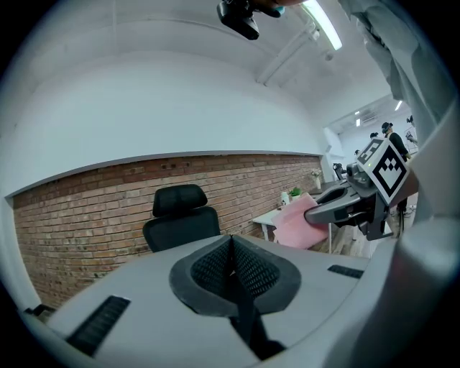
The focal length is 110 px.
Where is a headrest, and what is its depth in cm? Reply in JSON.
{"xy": [180, 198], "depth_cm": 75.3}
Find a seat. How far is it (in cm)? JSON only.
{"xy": [184, 220], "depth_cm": 80.3}
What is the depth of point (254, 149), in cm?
127.9
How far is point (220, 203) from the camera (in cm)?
116.4
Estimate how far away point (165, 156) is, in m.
0.86
